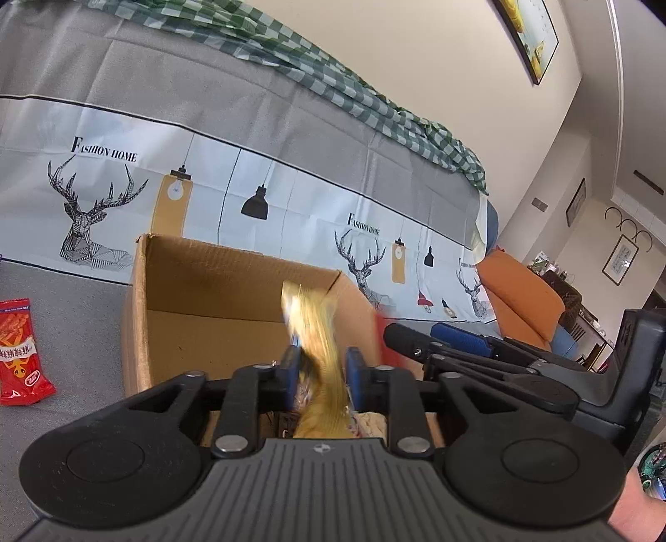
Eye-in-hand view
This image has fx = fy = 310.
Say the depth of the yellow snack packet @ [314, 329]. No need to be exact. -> 15cm.
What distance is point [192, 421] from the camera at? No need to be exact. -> 7cm.
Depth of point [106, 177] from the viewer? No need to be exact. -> 39cm.
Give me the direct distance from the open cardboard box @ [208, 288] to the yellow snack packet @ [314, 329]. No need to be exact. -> 25cm.
